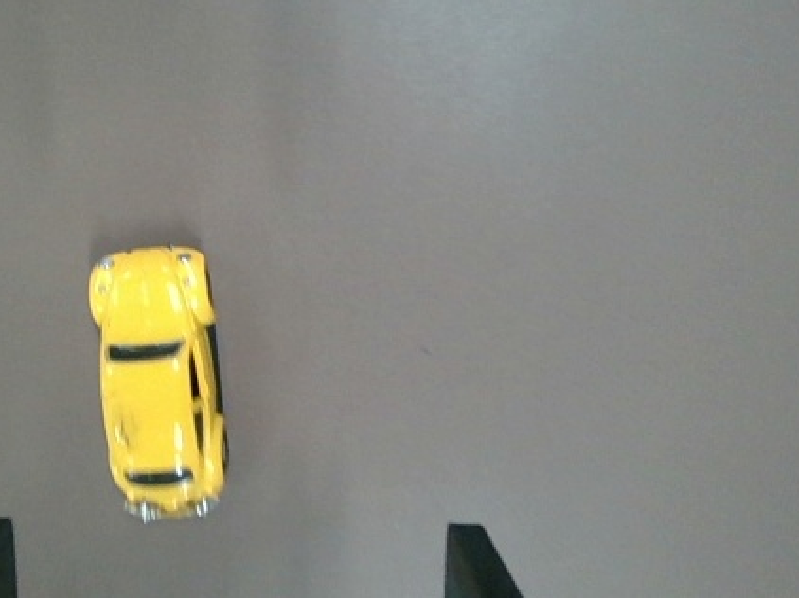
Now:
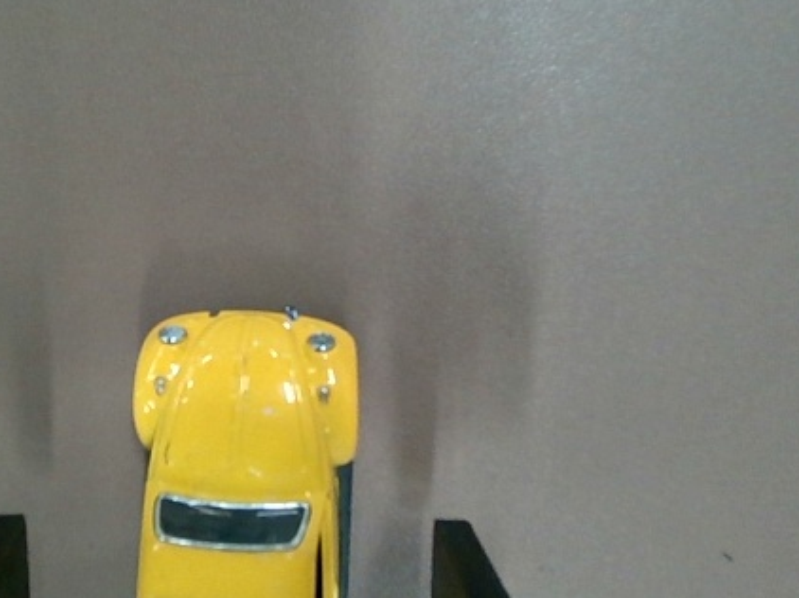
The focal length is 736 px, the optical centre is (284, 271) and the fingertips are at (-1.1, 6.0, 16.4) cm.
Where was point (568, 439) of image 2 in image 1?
[330, 295]
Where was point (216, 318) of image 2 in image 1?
[129, 254]
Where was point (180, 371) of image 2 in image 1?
[112, 281]
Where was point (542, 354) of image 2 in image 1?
[308, 241]
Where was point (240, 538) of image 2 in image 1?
[149, 358]
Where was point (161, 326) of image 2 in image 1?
[100, 260]
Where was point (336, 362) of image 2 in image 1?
[193, 266]
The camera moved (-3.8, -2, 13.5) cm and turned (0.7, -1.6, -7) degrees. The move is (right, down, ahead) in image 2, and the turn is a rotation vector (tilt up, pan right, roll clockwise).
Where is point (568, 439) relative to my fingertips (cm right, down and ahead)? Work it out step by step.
In image 1: (330, 295)
Lens distortion: small
With the camera's turn undone = (330, 295) rotated by (-0.7, 1.6, 7) degrees = (347, 311)
Shift in x = 347 - 568 = -221 px
Pixels from centre = 347 - 284 = 63 px
Depth = (focal length · move right - pixels from centre · move ahead) / shift = (736 · (-3.8) - 63 · 13.5) / (-221) = (-2796.8 - 850.5) / (-221) = -3647.3 / (-221) = 16.5 cm
Right of the camera = (x - centre x) · depth / focal length = (568 - 284) · 16.5 / 736 = 6.4 cm
Down from the camera = (y - centre y) · depth / focal length = (439 - 271) · 16.5 / 736 = 3.8 cm
From the fingertips = (right, down, depth) - fingertips = (6.4, 3.8, 16.5) - (-1.1, 6.0, 16.4) = (7.5, -2.2, 0.1) cm
Is that point where the fingertips would close? no
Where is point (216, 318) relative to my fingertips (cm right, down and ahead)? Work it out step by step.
In image 1: (129, 254)
Lens distortion: small
With the camera's turn undone = (129, 254) rotated by (-0.7, 1.6, 7) degrees = (153, 246)
Shift in y = 246 - 318 = -72 px
Pixels from centre = 246 - 271 = -25 px
Depth = (focal length · move down - pixels from centre · move ahead) / shift = (736 · (-2) - (-25) · 13.5) / (-72) = (-1472 - (-337.5)) / (-72) = -1134.5 / (-72) = 15.8 cm
Right of the camera = (x - centre x) · depth / focal length = (216 - 284) · 15.8 / 736 = -1.5 cm
Down from the camera = (y - centre y) · depth / focal length = (318 - 271) · 15.8 / 736 = 1.0 cm
From the fingertips = (right, down, depth) - fingertips = (-1.5, 1.0, 15.8) - (-1.1, 6.0, 16.4) = (-0.4, -5.0, -0.6) cm
Is that point where the fingertips would close? no
